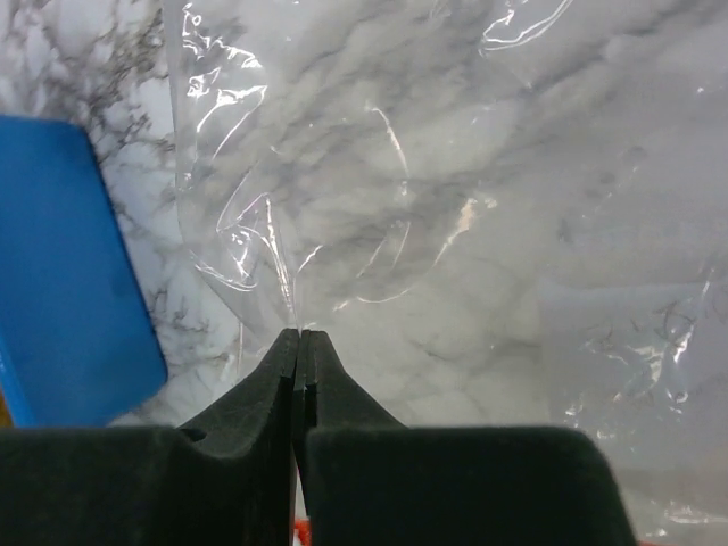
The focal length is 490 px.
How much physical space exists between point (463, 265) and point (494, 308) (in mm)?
24

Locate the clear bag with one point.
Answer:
(478, 171)

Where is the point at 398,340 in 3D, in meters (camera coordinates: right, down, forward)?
(0.018, 0.036, 0.262)

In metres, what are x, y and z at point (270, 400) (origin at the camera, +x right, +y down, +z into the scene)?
(-0.017, 0.023, 0.087)

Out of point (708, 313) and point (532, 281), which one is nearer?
point (708, 313)

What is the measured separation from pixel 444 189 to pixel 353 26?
8.8cm

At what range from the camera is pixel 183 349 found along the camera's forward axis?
0.40 metres

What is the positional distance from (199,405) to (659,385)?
1.106ft

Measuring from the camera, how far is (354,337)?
11.03 inches

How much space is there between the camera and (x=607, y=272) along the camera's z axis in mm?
193

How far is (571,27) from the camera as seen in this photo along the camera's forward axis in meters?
0.18

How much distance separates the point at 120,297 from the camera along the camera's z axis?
0.39 m

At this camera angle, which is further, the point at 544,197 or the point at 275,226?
the point at 275,226

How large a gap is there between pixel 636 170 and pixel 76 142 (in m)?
0.40

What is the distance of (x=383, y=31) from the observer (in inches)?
8.75

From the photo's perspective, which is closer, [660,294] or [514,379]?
[660,294]

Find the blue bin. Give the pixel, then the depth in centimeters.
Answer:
[34,262], 33.9 centimeters

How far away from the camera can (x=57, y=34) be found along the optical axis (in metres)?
0.40

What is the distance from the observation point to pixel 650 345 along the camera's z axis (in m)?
0.19
